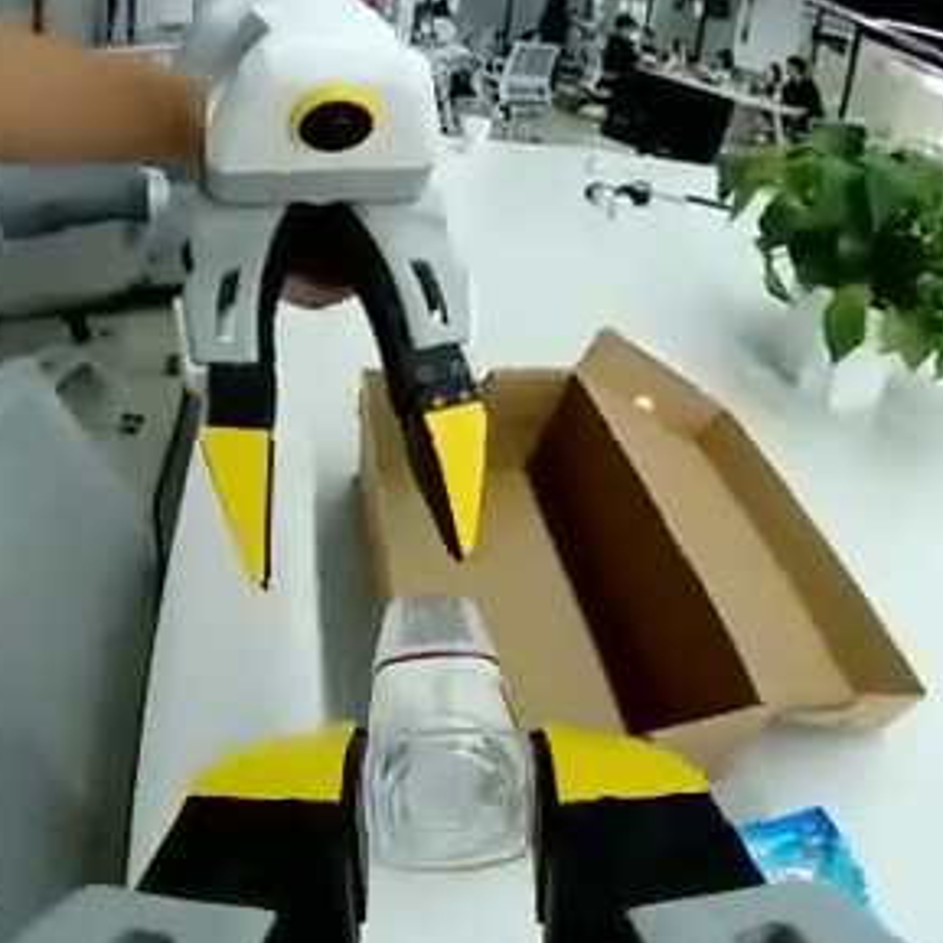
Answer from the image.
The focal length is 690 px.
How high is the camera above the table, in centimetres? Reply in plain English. It's 33.0 cm up.
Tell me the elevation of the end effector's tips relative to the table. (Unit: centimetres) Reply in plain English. The drop is 21.2 cm.
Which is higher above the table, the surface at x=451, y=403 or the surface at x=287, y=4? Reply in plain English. It's the surface at x=287, y=4.
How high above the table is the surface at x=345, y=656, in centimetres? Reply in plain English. It's 0.0 cm up.
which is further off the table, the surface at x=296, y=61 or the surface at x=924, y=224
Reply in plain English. It's the surface at x=296, y=61.
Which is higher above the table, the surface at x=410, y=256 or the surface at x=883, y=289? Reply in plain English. It's the surface at x=410, y=256.
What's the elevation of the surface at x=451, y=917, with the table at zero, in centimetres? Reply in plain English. It's 0.0 cm up.
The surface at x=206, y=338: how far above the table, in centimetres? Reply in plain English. It's 22.6 cm up.
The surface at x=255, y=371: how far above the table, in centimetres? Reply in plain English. It's 21.9 cm up.
